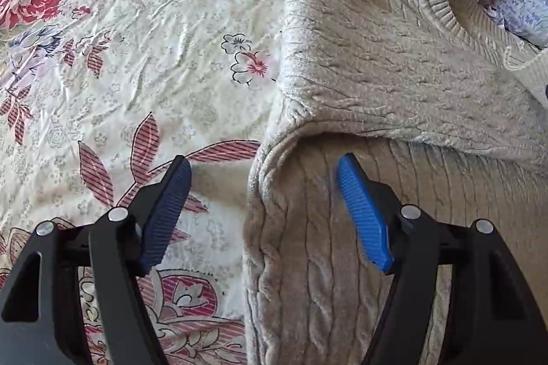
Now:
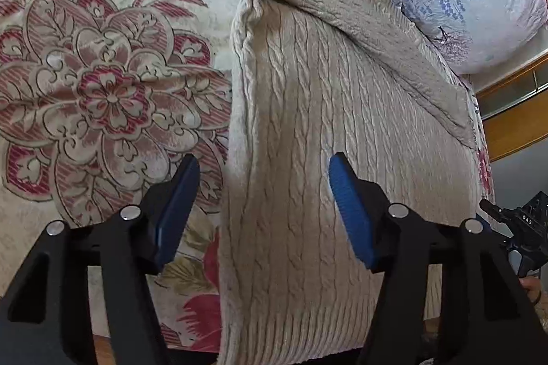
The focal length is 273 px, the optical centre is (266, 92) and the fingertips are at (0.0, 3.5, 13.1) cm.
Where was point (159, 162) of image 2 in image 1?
out of view
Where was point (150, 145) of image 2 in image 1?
out of view
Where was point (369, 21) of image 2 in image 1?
[469, 94]
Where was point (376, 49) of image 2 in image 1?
[486, 148]
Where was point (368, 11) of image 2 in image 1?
[465, 69]
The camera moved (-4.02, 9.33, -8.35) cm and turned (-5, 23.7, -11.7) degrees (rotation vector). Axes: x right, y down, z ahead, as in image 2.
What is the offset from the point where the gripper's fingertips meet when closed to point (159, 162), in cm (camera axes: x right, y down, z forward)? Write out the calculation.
Match in image 1: out of view, so can't triangulate
Estimated depth ≈ 12.0 cm
Right of the camera ≈ -5.1 cm
Down from the camera ≈ 3.4 cm
Offset = (right, down, depth) - fingertips = (-5.1, 3.4, 12.0) - (0.0, 3.5, 13.1) = (-5.1, -0.1, -1.1) cm
Between the fingers? no
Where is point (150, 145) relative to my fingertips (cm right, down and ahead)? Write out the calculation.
Match in image 1: out of view, so can't triangulate
Estimated depth ≈ 12.1 cm
Right of the camera ≈ -5.6 cm
Down from the camera ≈ 2.6 cm
Offset = (right, down, depth) - fingertips = (-5.6, 2.6, 12.1) - (0.0, 3.5, 13.1) = (-5.6, -0.9, -1.0) cm
Between the fingers? no
